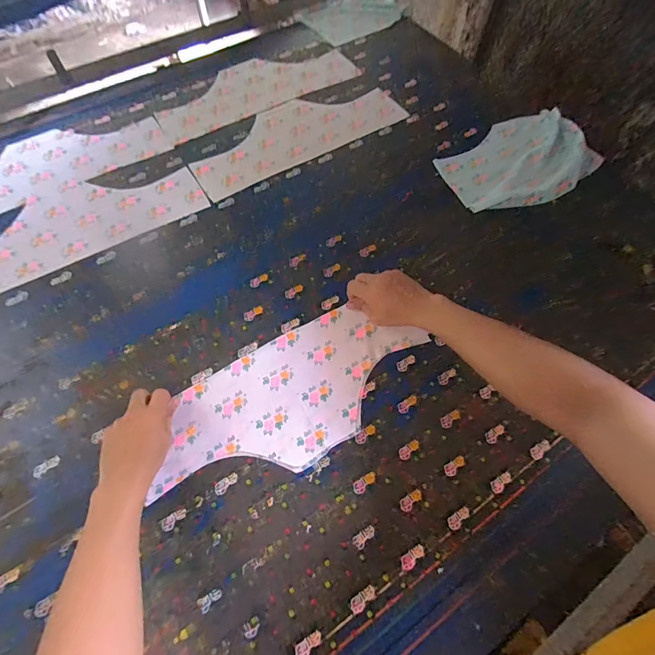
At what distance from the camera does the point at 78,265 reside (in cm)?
62.8

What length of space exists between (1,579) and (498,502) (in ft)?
2.029

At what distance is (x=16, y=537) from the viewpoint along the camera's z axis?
45.7 cm

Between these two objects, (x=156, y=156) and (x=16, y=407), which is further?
(x=156, y=156)

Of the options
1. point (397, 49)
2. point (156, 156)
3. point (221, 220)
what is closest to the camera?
point (221, 220)

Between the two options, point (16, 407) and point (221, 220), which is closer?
point (16, 407)

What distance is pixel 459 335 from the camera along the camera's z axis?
0.463m

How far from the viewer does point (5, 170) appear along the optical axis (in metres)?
0.726

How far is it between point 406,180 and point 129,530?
0.714 meters

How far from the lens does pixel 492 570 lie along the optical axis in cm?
45.1

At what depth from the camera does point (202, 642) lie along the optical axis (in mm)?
414

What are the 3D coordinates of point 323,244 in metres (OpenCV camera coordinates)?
(-0.008, -0.149, 0.657)

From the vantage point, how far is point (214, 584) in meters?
0.438

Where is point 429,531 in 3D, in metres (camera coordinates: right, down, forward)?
(0.129, 0.259, 0.463)

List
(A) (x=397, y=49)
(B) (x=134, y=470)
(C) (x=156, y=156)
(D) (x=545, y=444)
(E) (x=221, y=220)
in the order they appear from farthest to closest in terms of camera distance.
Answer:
(A) (x=397, y=49)
(C) (x=156, y=156)
(E) (x=221, y=220)
(D) (x=545, y=444)
(B) (x=134, y=470)

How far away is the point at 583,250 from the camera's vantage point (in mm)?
658

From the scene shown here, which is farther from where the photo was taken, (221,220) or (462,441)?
(221,220)

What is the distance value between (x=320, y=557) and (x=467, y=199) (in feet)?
2.132

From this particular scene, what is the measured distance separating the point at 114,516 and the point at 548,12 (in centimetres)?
164.1

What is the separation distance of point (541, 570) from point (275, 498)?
34.2cm

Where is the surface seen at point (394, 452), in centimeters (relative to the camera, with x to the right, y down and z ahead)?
(9.2, 17.2, 50.1)

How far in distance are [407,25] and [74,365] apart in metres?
1.089

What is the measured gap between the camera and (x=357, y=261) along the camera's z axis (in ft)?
2.098
